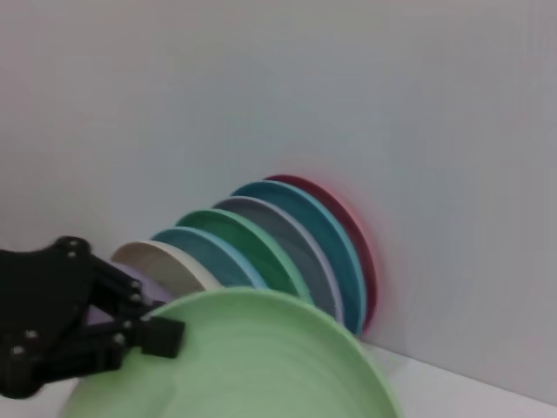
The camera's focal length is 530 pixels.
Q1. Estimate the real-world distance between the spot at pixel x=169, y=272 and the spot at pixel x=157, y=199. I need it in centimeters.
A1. Around 30.7 cm.

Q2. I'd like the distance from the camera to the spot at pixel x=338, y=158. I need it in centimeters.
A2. Around 49.6 cm.

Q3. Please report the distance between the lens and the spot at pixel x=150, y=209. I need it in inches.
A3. Around 27.9 in.

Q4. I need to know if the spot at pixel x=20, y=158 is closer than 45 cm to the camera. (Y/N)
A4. N.

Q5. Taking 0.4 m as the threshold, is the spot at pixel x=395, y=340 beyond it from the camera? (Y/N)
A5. Y.

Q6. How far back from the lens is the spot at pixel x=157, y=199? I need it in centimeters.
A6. Around 69.1 cm.

